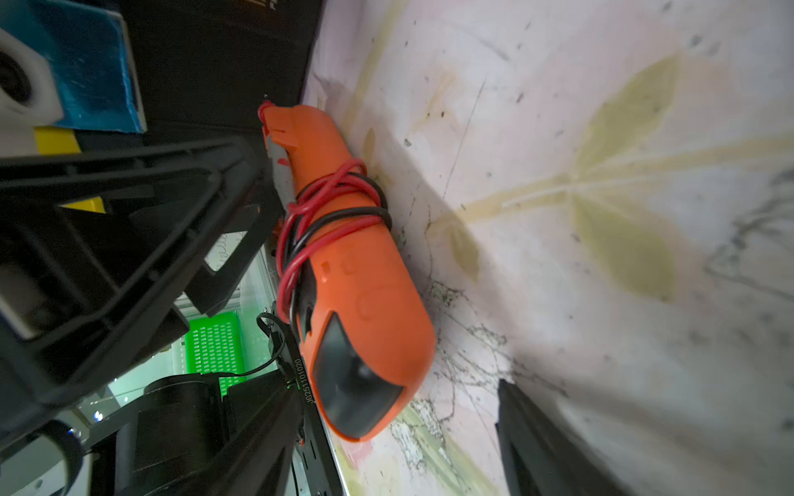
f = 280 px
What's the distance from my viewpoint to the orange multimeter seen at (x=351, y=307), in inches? 3.8 in
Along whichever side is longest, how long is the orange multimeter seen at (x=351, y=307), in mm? 154 mm
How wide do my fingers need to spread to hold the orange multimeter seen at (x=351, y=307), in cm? 5.0 cm
